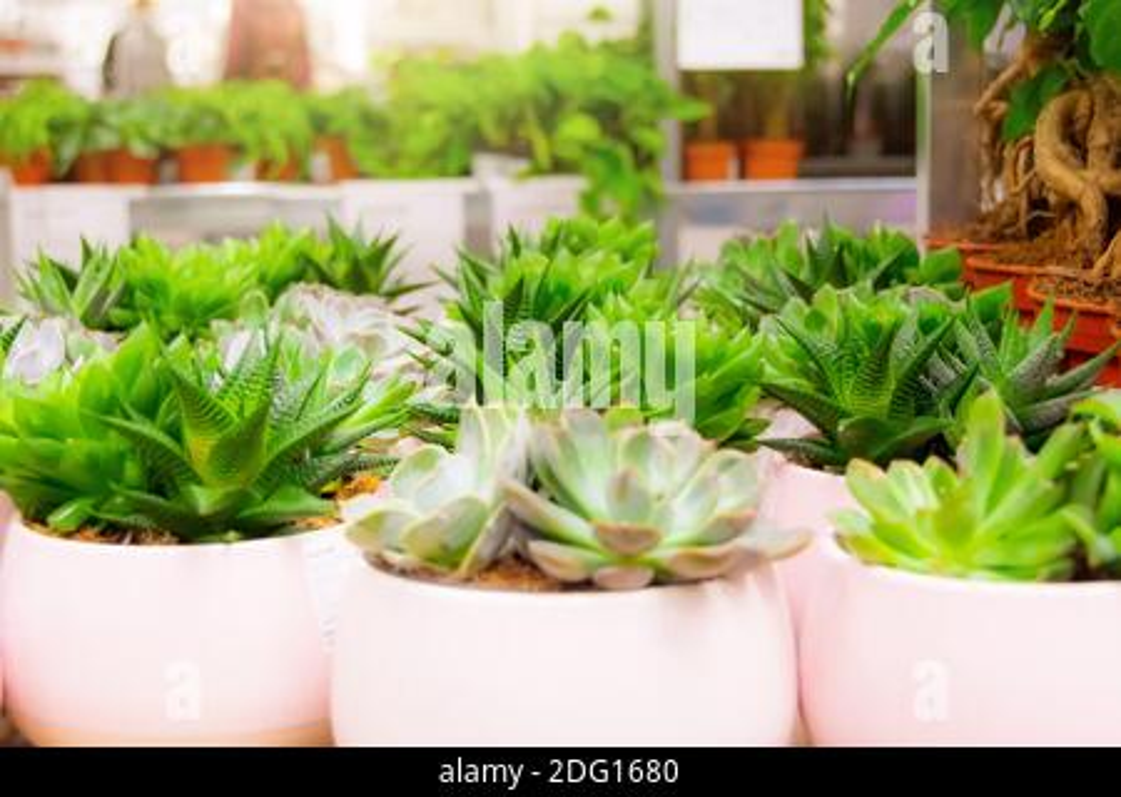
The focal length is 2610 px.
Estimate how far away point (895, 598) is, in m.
0.84
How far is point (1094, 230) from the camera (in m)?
1.29
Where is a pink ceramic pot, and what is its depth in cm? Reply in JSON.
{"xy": [561, 663], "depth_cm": 82.0}
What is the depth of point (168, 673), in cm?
89.7
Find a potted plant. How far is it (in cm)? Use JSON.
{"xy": [556, 591], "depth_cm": 83.3}
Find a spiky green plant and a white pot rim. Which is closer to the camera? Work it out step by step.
Spiky green plant: at (250, 442), depth ≈ 90.8 cm
White pot rim: at (549, 598), depth ≈ 82.1 cm
Comparison: 82.1 < 90.8
Closer to the camera: white pot rim
